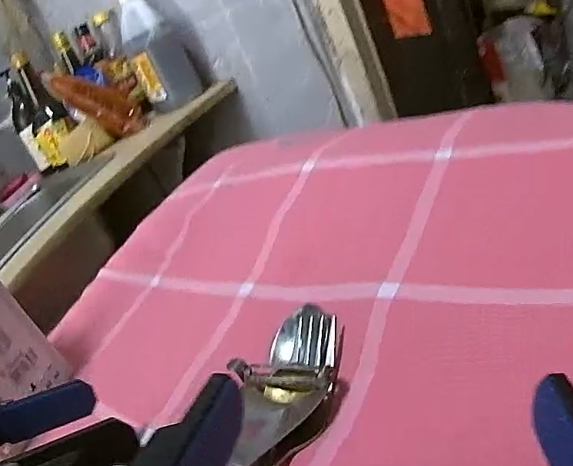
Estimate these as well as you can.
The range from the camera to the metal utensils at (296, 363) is 210 mm.
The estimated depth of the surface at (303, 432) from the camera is 182 mm.
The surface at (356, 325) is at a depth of 213 mm.
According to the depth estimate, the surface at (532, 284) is 175 mm from the camera.
